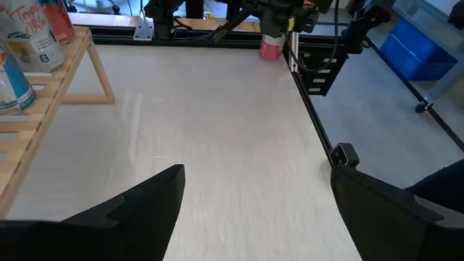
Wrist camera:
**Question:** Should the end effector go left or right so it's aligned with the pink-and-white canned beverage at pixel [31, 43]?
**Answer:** Left

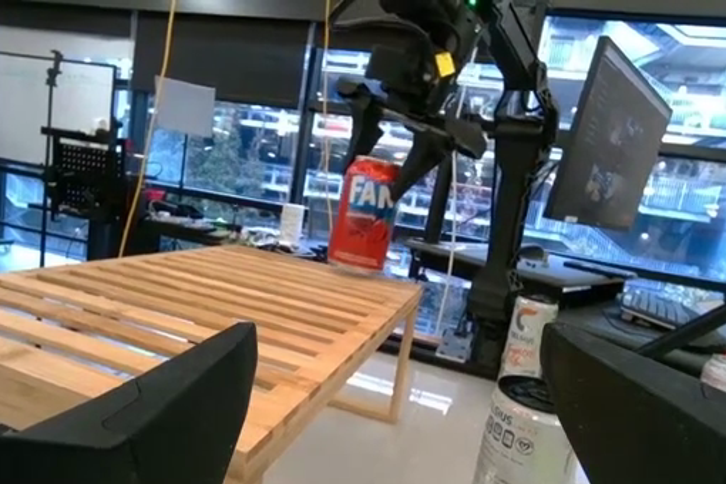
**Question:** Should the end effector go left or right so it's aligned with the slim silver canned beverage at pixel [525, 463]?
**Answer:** Right

